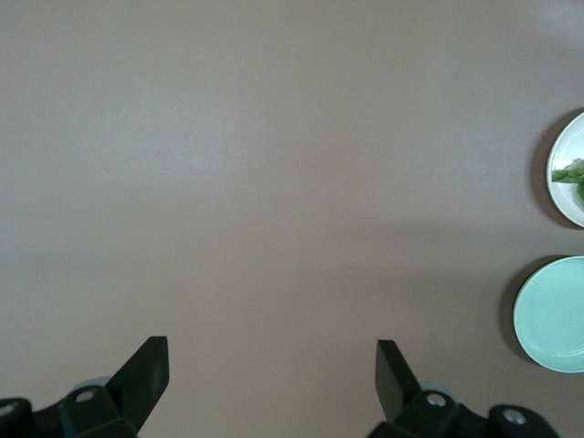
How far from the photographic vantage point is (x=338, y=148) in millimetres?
568

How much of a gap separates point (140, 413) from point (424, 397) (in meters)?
0.10

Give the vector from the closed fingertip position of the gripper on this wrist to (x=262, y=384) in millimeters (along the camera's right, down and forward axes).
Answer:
(-47, 223, 456)

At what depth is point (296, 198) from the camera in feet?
1.90

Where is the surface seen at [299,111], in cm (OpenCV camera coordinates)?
(0.8, -17.7, 56.2)

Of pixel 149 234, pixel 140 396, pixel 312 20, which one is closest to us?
pixel 140 396

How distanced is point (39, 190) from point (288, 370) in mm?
519

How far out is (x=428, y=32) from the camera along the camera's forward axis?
544mm

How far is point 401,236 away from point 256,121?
0.30m

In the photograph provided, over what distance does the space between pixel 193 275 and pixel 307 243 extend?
199mm

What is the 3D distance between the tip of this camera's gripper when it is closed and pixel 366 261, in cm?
44.6

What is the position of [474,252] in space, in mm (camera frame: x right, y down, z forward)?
(300, 49, 587)

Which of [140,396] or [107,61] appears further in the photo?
[107,61]

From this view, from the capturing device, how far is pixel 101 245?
593mm

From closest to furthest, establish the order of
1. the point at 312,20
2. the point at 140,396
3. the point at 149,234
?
1. the point at 140,396
2. the point at 312,20
3. the point at 149,234

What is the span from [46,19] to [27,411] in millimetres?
662

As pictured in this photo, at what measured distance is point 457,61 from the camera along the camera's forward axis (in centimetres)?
54.9

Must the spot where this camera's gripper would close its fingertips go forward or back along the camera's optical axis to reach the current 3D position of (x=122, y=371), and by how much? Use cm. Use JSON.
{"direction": "back", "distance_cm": 4.5}

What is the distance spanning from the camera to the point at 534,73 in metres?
0.55

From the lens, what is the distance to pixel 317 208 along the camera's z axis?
1.905 ft

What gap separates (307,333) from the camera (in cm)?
60.8

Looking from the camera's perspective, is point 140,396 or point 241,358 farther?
point 241,358

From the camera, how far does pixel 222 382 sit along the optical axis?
2.038ft

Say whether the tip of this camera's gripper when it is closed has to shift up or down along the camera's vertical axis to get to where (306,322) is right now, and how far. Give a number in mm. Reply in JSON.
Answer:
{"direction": "down", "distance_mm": 108}

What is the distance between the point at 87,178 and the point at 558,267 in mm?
788

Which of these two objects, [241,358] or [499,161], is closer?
[499,161]

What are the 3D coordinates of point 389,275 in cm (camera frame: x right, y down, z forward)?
(15.8, 8.8, 59.3)
